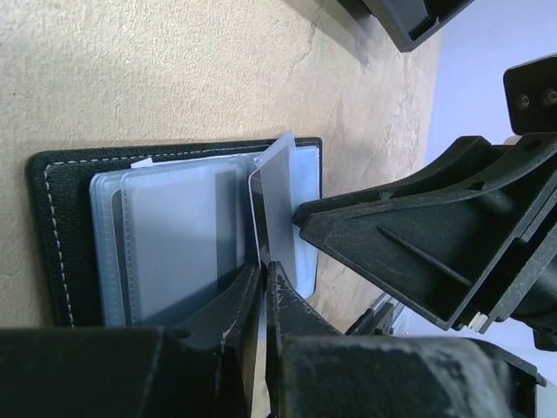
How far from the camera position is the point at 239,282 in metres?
0.114

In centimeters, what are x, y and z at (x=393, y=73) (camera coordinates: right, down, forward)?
(10.9, -13.6, 33.2)

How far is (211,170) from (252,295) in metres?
0.046

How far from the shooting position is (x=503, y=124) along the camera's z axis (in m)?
0.523

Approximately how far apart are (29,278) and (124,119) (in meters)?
0.050

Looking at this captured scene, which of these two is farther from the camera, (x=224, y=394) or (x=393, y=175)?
(x=393, y=175)

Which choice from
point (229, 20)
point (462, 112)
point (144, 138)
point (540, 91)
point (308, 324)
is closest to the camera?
point (308, 324)

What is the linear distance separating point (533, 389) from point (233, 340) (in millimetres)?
347

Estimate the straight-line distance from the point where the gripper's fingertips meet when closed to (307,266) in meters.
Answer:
0.063

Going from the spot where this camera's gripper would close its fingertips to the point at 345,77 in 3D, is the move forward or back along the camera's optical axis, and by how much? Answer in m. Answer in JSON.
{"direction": "forward", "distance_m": 0.085}

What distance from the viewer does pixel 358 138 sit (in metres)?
0.273

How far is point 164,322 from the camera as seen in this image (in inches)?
4.35

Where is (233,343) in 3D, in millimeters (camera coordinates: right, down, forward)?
(-9, 25, 65)

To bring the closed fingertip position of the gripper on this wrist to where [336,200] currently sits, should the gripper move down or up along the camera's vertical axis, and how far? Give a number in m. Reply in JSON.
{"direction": "up", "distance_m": 0.031}

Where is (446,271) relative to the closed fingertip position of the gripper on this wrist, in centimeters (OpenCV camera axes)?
(8.4, 0.2, 0.7)

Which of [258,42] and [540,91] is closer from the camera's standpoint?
[258,42]

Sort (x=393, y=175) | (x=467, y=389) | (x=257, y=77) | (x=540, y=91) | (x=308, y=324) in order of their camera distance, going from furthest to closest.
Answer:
(x=393, y=175) > (x=540, y=91) > (x=257, y=77) > (x=308, y=324) > (x=467, y=389)

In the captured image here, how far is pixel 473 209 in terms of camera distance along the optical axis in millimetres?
156

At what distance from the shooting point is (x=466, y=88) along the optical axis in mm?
542

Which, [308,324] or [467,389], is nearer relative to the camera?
[467,389]

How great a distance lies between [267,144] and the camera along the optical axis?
0.527ft

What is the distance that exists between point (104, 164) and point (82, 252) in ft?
0.079

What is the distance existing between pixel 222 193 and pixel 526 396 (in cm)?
33.1

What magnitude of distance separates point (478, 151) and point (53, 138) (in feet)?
0.660

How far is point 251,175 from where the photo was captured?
0.435 feet

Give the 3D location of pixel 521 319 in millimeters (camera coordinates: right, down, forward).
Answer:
(134, 60, 188)

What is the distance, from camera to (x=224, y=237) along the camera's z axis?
131 millimetres
